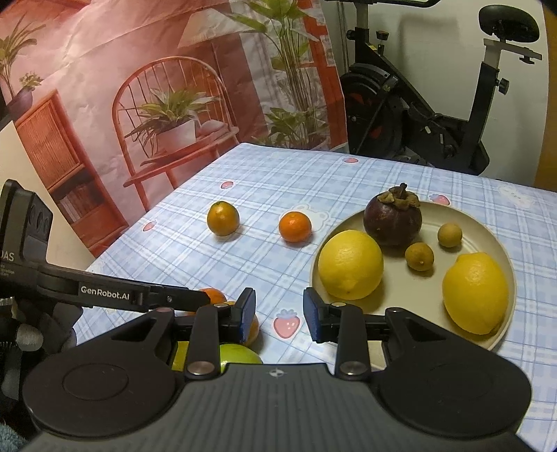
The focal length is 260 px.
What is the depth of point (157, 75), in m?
0.663
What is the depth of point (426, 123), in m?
0.647
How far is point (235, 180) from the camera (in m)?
0.461
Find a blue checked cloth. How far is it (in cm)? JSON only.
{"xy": [171, 247], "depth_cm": 35.5}
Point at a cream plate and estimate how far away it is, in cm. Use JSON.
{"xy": [409, 289], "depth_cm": 20.9}
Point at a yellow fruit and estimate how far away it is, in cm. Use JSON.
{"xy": [351, 259], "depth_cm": 19.3}
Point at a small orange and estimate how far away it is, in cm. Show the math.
Location: (295, 226)
Opposite edges: (278, 227), (311, 227)
Size in the image = 311 − 278 = 33 px
True size ≈ 3.7 cm
Distance = focal length × true size ÷ size in the image = 260 × 3.7 ÷ 33 = 29.2 cm
